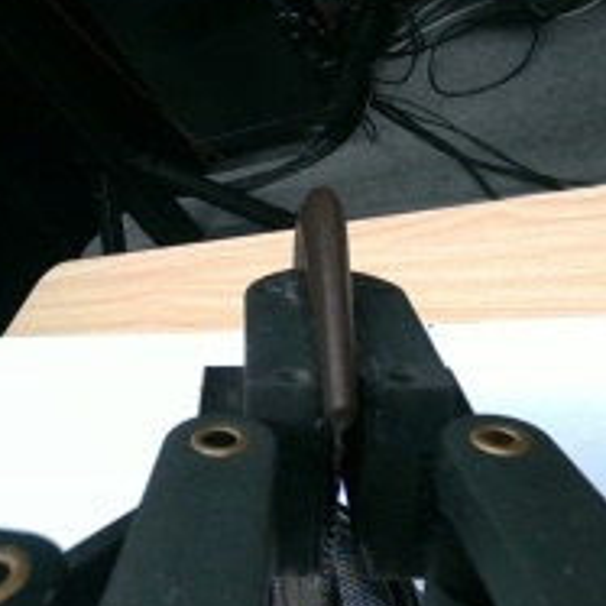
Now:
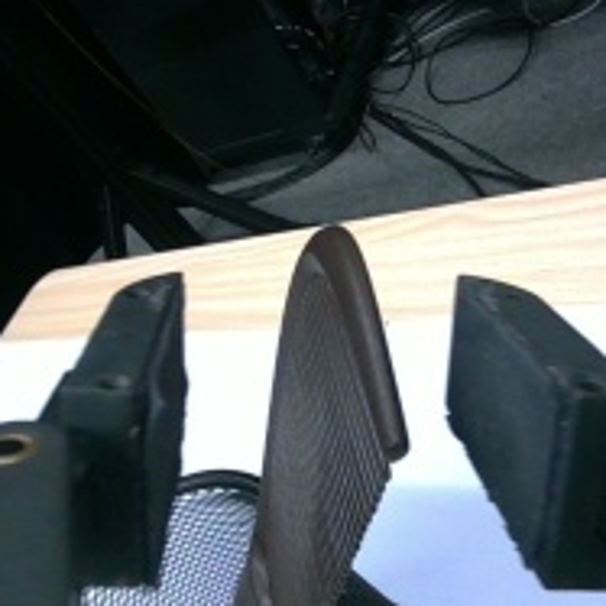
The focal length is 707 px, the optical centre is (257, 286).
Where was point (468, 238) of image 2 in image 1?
[510, 237]
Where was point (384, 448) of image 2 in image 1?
moved
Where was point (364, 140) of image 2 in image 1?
[367, 131]
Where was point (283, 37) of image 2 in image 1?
[286, 25]
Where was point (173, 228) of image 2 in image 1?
[171, 218]
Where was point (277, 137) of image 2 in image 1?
[277, 127]
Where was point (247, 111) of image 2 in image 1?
[248, 100]
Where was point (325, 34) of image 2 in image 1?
[327, 22]
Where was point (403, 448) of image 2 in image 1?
moved
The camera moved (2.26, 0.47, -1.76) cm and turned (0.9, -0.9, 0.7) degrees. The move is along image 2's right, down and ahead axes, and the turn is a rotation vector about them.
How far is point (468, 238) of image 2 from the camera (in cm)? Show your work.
In image 1: (510, 237)
Lens distortion: small
With the camera's turn undone = (510, 237) rotated by (-0.9, 0.9, -0.7) degrees = (522, 245)
Parallax in x = 522 - 468 = 54 px
Pixels from centre = 522 - 257 = 265 px
Depth = (focal length · move right - pixels from centre · move ahead) / parallax = (707 · 2.26 - 265 · (-1.76)) / 54 = (1597.82 - (-466.4)) / 54 = 2064.22 / 54 = 38.2 cm
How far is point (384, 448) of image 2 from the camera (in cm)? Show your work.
In image 1: it moved, so can't triangulate
Depth by eye ≈ 6.8 cm
